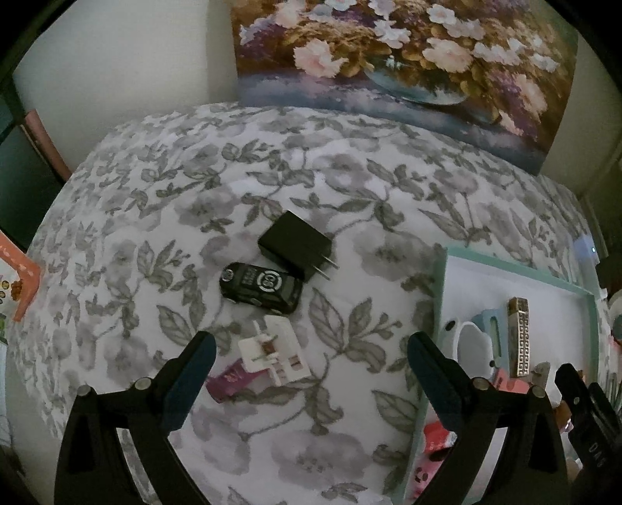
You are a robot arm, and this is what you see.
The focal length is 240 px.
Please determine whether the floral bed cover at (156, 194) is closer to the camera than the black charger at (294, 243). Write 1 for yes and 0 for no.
0
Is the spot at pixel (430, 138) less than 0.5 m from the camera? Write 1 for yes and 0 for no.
1
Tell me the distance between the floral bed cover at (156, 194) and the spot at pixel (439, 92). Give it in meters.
about 0.448 m
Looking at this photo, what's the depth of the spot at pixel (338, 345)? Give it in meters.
about 0.182 m
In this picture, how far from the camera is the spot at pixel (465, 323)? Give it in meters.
about 0.150 m
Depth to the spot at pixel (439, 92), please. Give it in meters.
about 0.253 m
